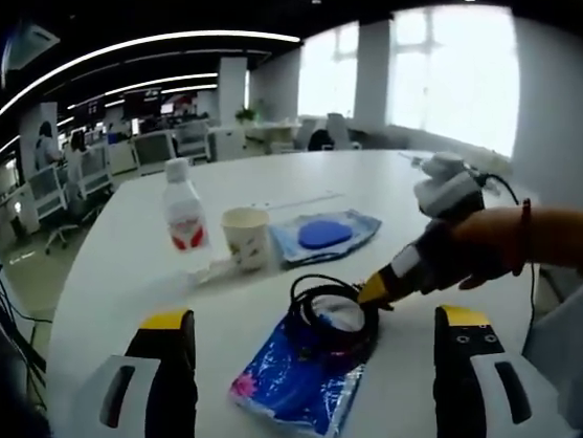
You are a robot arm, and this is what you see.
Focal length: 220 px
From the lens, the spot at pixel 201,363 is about 190 mm away.
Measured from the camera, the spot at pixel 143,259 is 344 mm away.
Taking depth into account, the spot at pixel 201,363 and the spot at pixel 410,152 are 1781 mm apart.
